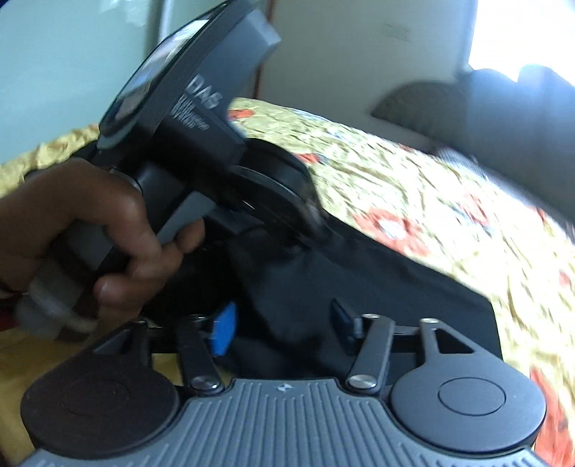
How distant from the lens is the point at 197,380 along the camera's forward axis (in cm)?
5.7

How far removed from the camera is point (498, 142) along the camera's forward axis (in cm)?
96.4

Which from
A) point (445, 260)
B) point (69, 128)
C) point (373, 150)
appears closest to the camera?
point (445, 260)

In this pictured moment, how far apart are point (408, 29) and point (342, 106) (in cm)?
61.3

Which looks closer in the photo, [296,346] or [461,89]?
[296,346]

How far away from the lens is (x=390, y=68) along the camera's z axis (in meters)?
1.117

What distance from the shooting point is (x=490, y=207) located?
49.2cm

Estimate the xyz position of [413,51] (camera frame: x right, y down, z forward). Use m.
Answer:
(0.664, -0.992, 1.020)

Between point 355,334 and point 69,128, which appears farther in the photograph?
point 69,128

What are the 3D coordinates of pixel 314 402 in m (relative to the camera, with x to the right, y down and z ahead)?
(0.006, 0.034, 0.050)

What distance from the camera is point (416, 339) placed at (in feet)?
0.275

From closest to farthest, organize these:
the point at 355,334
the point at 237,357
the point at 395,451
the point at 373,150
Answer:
the point at 395,451 < the point at 355,334 < the point at 237,357 < the point at 373,150

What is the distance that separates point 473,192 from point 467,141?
0.803m

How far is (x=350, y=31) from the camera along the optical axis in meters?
1.106

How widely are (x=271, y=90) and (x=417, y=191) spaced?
135.7cm

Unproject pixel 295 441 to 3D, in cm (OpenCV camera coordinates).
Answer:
(0.2, 3.6, 3.8)

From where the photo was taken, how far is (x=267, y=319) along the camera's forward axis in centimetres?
17.1

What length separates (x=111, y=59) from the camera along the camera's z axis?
0.811 m

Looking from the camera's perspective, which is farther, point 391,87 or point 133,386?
point 391,87

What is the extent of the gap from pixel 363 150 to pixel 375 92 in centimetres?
89.2

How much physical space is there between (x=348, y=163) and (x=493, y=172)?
105.9 cm

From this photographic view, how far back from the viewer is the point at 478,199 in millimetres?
515

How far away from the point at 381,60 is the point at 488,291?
1362 millimetres
